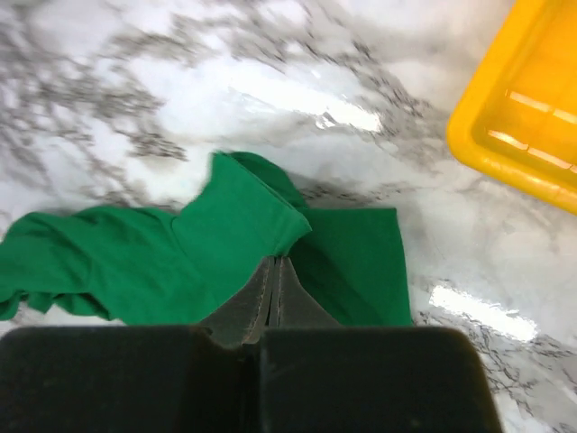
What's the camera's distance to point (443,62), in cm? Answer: Approximately 23.1 centimetres.
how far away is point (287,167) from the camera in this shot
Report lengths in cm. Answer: Approximately 28.8 centimetres.
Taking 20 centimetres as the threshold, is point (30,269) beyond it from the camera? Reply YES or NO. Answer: YES.
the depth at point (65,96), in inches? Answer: Approximately 14.6 inches.
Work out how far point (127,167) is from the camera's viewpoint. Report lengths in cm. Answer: Approximately 35.6 centimetres.
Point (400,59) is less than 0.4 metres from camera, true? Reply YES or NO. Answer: YES.
